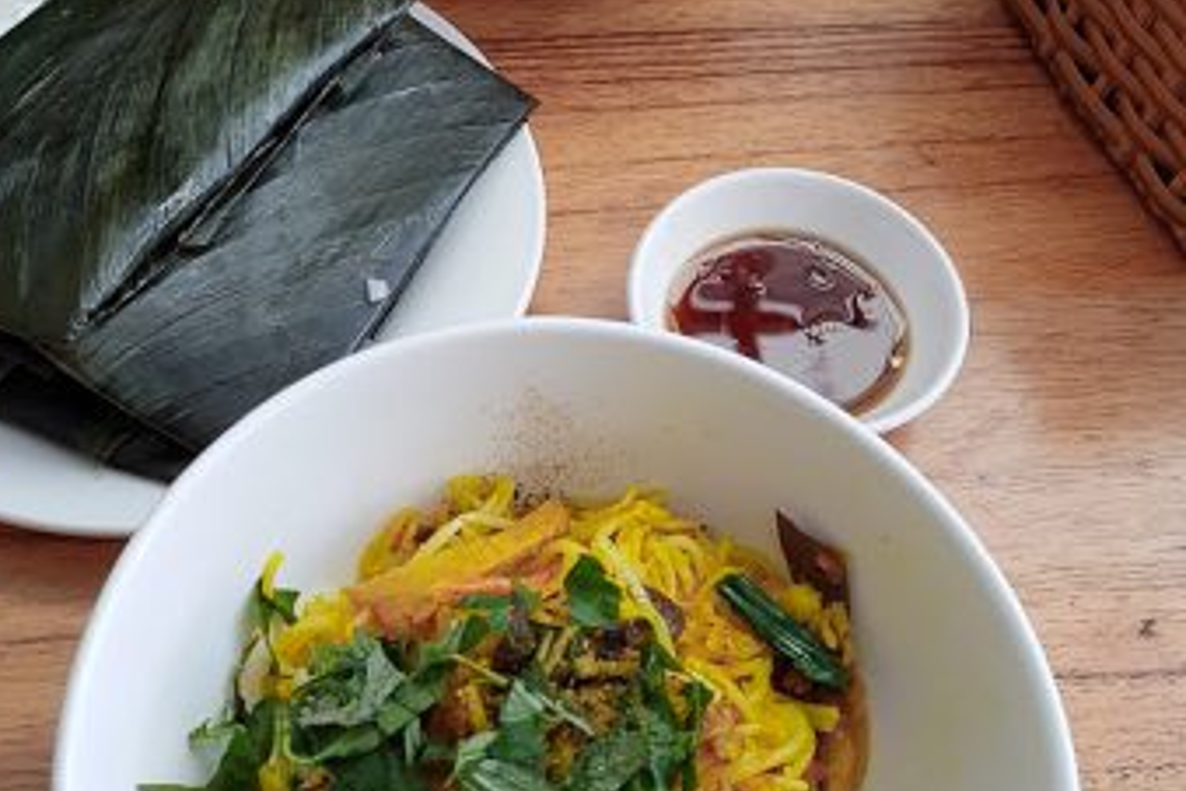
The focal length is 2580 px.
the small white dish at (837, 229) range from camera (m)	0.64
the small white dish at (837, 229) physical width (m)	0.08
